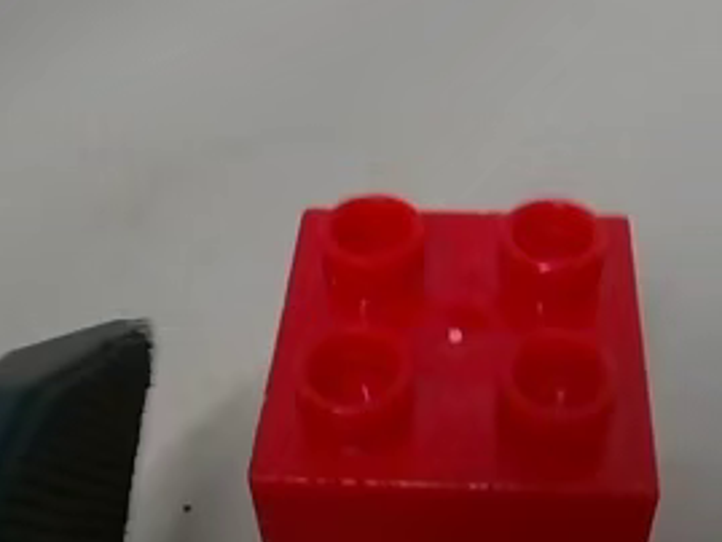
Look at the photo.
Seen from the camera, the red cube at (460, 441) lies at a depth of 8.3 centimeters.
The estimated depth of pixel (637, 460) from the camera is 8.1 centimeters.
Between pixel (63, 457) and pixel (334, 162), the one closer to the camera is pixel (63, 457).
